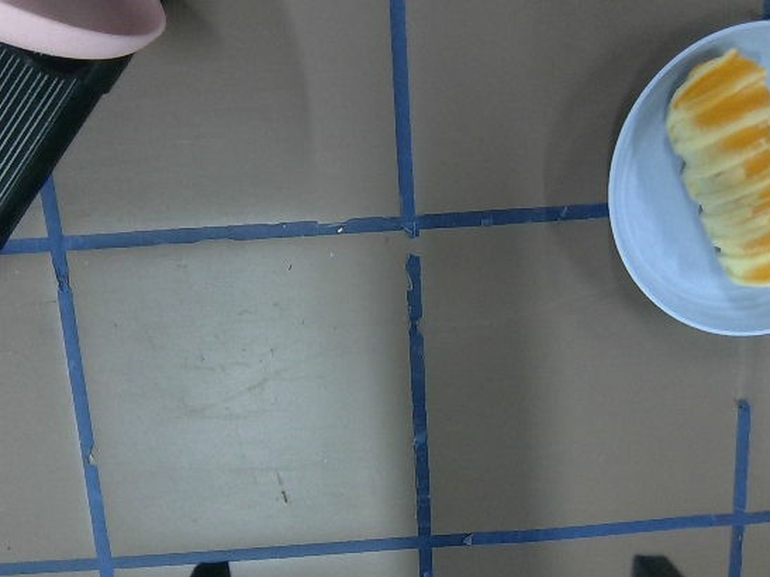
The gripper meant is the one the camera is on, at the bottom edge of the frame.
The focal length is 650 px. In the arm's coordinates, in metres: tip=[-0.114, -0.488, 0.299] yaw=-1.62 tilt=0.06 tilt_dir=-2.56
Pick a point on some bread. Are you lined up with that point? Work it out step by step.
Bread: at (745, 169)
Going straight down, the gripper lands at: (380, 351)
Error right in the picture: about 0.225 m
Error up in the picture: about 0.117 m
Picture right, in the arm's axes = (cos(yaw), sin(yaw)) = (cos(-1.62), sin(-1.62)) = (-0.049, -0.999)
Picture up, in the arm's axes = (-sin(yaw), cos(yaw)) = (0.999, -0.049)
Move = error right * picture right + error up * picture up = 0.225 * (-0.049, -0.999) + 0.117 * (0.999, -0.049) = (0.106, -0.231) m
Target = tip + move = (-0.114, -0.488) + (0.106, -0.231) = (-0.008, -0.719) m
Distance to move = sqrt(0.106^2 + (-0.231)^2) = 0.254 m
Lined up (within 0.02 m)? 0.254 >= 0.02, so no
